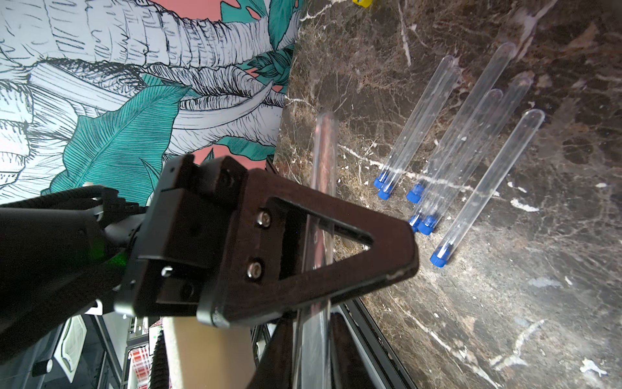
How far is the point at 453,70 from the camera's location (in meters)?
0.234

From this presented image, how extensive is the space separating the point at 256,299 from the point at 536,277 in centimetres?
24.3

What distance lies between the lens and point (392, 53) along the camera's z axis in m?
0.301

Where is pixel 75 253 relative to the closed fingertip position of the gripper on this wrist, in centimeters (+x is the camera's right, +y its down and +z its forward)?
(-11.3, -2.7, 1.0)

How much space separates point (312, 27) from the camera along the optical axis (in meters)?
0.471

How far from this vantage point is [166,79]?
0.501 metres

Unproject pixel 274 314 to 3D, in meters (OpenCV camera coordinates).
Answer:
(-0.012, 0.039, 0.079)

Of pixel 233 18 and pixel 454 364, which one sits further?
pixel 233 18

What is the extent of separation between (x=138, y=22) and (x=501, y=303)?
711 mm

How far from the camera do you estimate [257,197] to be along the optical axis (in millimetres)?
92

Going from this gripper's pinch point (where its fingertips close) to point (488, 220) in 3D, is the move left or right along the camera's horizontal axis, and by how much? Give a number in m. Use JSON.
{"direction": "right", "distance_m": 0.178}

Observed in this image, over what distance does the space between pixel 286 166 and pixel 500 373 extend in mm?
526

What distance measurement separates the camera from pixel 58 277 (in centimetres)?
10.0

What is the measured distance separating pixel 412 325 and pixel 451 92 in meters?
0.272

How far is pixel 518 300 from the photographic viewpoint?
197mm

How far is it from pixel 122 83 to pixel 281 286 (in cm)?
61.6

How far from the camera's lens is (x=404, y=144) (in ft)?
0.927

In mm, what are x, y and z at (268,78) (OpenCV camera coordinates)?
(-108, -312, 598)

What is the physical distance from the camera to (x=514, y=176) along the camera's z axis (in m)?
0.197

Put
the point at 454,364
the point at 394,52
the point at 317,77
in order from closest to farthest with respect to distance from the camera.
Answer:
the point at 454,364
the point at 394,52
the point at 317,77

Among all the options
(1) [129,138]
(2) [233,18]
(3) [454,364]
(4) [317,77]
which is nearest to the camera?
(3) [454,364]

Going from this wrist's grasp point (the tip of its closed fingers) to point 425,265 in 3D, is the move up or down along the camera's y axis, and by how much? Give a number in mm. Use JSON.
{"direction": "down", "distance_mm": 26}

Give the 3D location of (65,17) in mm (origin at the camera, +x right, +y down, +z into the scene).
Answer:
(-437, -307, 393)

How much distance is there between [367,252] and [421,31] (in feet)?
1.000

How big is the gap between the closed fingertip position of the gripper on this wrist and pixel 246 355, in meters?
0.068

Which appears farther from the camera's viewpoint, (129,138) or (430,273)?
(129,138)

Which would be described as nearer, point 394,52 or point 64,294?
point 64,294
